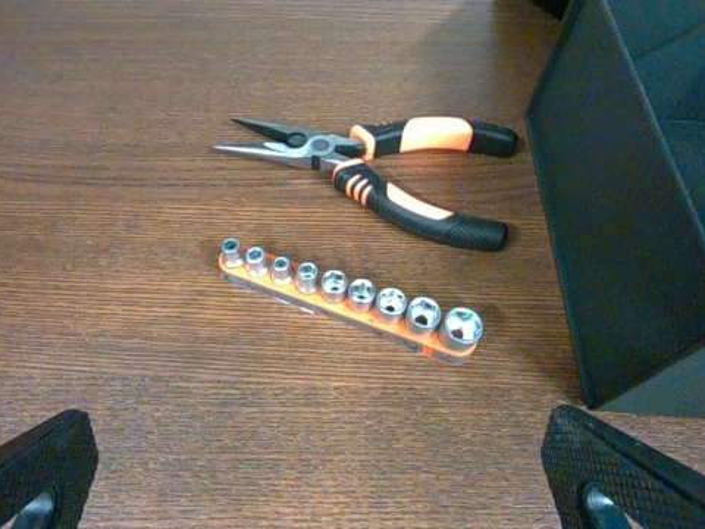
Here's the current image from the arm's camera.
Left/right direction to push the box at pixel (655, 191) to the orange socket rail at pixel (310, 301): left.
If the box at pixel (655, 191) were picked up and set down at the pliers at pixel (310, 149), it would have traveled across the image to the left.
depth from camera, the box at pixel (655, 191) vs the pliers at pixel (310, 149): closer
